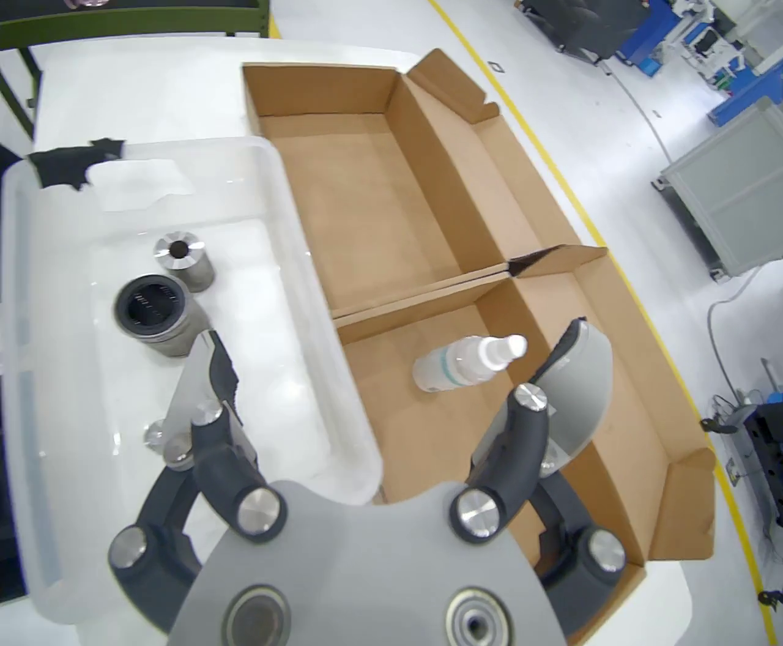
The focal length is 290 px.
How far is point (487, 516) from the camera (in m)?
0.06
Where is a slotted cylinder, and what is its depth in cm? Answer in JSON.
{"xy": [185, 260], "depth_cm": 24.4}
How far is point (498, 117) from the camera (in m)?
0.53
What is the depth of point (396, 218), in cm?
38.1
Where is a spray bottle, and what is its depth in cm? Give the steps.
Position in the image: (459, 367)
Opposite edges: (465, 337), (474, 385)
Size in pixels = √((474 − 465)² + (385 − 337)²) = 49 px
Actual size ≈ 4.1 cm
Depth = focal length × actual size ÷ size in pixels = 290 × 4.1 ÷ 49 = 24.3 cm
